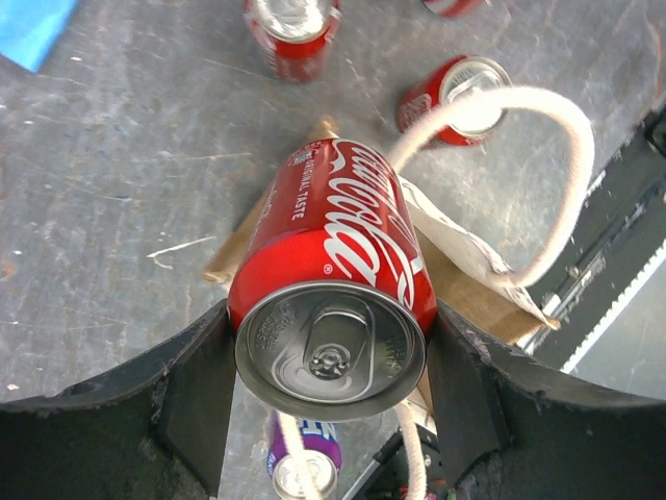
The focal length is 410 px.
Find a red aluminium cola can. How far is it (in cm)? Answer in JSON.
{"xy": [331, 302], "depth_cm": 10.9}
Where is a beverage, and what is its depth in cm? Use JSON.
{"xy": [319, 440], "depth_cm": 34.3}
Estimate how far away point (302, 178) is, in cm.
14.8
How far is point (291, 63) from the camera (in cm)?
29.8
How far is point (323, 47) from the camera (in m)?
0.284
